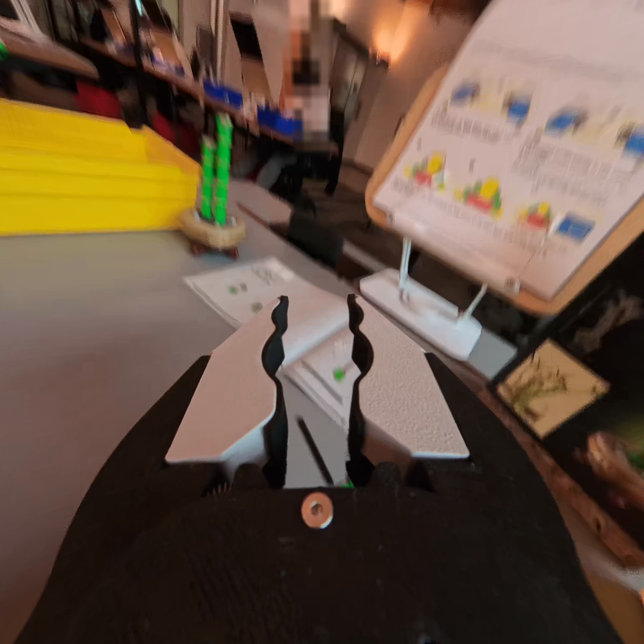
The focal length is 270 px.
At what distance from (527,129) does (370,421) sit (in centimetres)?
45.9

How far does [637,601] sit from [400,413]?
0.37m

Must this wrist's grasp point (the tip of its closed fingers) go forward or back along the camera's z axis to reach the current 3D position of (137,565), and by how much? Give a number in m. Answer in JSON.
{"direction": "back", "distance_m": 0.110}

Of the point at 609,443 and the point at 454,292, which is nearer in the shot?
the point at 609,443

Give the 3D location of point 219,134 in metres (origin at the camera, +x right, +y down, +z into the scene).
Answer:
(-0.134, -0.244, 0.352)

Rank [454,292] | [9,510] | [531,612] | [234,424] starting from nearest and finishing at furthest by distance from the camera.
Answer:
[531,612] < [234,424] < [9,510] < [454,292]

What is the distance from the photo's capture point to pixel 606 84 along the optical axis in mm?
308

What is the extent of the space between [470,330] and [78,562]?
0.57 meters

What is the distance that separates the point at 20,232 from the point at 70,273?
0.10 meters

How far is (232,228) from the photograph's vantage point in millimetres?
424

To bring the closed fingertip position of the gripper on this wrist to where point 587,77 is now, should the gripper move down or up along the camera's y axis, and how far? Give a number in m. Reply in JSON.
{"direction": "up", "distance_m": 0.273}

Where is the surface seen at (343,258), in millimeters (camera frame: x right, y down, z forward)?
(48, -143, 606)

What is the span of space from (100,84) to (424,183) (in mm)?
5258

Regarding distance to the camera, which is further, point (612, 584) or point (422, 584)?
point (612, 584)

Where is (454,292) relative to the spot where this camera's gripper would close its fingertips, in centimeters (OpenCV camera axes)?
(130.1, -27.7, 248.6)

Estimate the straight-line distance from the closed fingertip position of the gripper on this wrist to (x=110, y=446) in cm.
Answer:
19.4

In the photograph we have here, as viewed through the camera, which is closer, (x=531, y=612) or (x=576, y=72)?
(x=531, y=612)

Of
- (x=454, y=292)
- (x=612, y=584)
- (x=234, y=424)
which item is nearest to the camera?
(x=234, y=424)

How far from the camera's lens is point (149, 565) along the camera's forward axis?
44 mm

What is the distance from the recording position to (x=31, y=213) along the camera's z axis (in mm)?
335

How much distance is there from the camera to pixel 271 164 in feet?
8.22

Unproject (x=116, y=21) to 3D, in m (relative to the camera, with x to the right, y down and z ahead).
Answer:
(-2.273, -3.327, 2.989)

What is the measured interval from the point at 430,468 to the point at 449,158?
457 mm

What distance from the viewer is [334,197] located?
13.423 feet

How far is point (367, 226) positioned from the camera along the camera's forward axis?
334.5 centimetres

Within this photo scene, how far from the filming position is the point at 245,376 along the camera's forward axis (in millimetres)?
85

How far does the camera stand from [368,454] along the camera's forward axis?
7.4 centimetres
